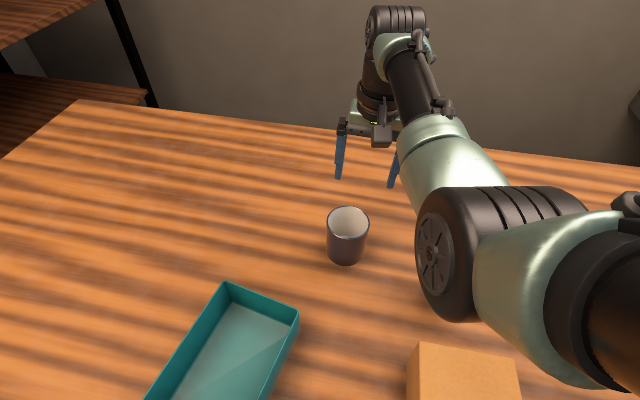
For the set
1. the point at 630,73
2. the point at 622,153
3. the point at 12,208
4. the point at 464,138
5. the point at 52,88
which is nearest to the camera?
the point at 464,138

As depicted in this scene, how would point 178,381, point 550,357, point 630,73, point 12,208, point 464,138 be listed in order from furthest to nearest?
point 630,73
point 12,208
point 178,381
point 464,138
point 550,357

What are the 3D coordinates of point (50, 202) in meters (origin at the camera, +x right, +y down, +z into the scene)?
(-0.613, 0.006, 0.767)

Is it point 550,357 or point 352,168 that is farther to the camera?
point 352,168

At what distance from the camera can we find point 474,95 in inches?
75.92

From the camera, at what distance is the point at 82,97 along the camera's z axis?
5.968ft

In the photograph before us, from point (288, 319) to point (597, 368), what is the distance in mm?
491

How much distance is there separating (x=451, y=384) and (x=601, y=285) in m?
0.40

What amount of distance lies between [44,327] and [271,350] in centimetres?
39.1

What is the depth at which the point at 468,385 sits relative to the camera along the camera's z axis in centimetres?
44.1

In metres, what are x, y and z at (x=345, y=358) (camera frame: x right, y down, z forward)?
(0.041, 0.257, 0.547)

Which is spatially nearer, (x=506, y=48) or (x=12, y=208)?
(x=12, y=208)

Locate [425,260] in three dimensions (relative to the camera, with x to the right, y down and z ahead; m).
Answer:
(0.067, 0.039, 0.215)

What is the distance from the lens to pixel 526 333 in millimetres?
130

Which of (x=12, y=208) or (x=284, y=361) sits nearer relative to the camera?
(x=284, y=361)

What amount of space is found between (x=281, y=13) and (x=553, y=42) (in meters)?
1.38

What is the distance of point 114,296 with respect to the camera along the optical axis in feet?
2.01

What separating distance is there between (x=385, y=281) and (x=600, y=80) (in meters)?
1.90

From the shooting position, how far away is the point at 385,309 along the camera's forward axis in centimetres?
60.5

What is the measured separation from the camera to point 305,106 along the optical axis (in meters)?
2.19

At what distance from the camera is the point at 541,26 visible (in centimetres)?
162.4

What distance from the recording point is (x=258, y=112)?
2.29m

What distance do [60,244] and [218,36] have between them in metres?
1.64
